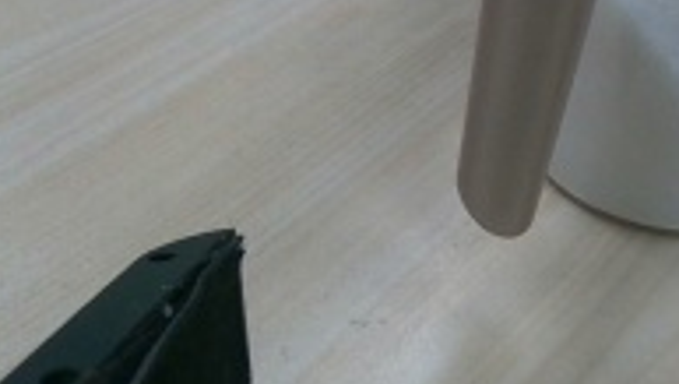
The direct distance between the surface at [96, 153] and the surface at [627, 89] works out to 12.2 cm.
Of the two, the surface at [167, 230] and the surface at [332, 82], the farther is the surface at [332, 82].
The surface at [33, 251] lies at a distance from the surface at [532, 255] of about 10.6 cm.
